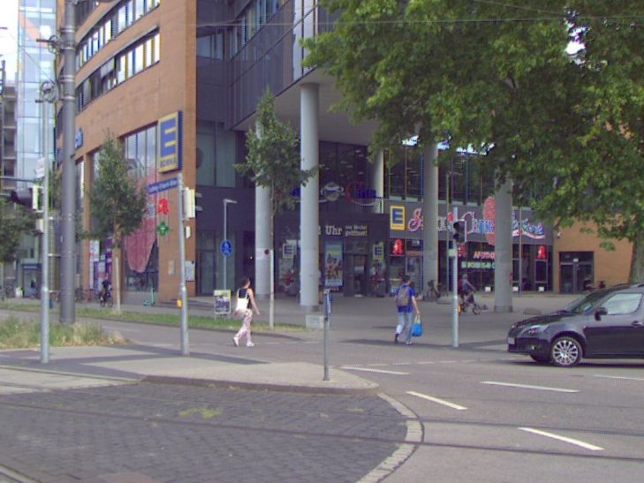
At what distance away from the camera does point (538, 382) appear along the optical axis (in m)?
13.1

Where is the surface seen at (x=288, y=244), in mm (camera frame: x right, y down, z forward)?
(-1948, 164, 48979)

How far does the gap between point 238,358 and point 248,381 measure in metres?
4.15

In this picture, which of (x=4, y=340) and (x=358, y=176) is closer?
(x=4, y=340)

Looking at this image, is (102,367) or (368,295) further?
(368,295)

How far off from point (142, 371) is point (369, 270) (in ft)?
123

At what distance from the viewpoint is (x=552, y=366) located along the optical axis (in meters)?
16.7

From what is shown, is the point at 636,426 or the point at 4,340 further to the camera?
the point at 4,340

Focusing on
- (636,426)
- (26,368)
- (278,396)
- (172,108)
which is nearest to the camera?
(636,426)

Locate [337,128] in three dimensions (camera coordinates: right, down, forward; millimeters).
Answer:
(760, -6301, 51838)

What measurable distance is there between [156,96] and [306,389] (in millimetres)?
40753

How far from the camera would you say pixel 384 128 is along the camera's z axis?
100 feet

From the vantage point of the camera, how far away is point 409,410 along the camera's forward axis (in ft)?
33.7

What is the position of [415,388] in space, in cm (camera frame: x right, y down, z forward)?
(123, 192, 1210)

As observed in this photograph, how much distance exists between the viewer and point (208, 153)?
168 feet

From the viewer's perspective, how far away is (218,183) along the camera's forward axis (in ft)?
169

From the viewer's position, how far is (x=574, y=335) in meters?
17.2

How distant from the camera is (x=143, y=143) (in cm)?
5624

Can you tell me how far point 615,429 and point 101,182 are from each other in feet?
103

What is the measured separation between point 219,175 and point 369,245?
956 centimetres

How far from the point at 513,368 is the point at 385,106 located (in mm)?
15569

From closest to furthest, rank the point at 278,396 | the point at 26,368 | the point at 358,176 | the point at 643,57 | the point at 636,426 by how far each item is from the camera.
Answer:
the point at 636,426
the point at 278,396
the point at 26,368
the point at 643,57
the point at 358,176

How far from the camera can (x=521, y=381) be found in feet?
43.4
